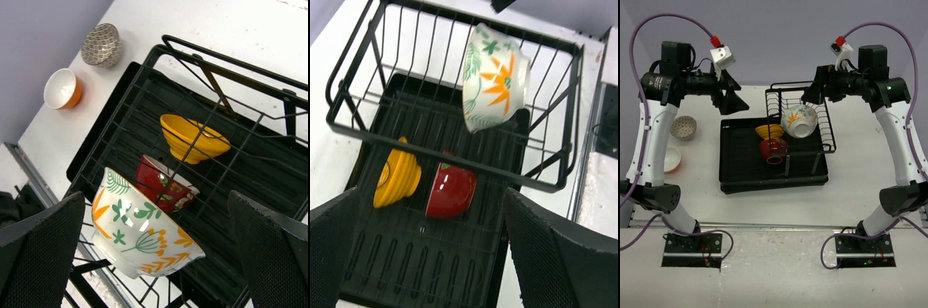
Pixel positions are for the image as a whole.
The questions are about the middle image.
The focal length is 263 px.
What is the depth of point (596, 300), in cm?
6.3
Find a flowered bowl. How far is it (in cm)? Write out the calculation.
Pixel: (494, 76)
Opposite edges: (491, 126), (500, 32)
Apparent size = sqrt((500 - 491)^2 + (126 - 32)^2) = 94 px
Actual size ≈ 9.8 cm
Distance from the camera = focal length * actual size / apparent size = 263 * 9.8 / 94 = 27.4 cm
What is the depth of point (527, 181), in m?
0.274
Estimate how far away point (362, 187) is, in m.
0.510
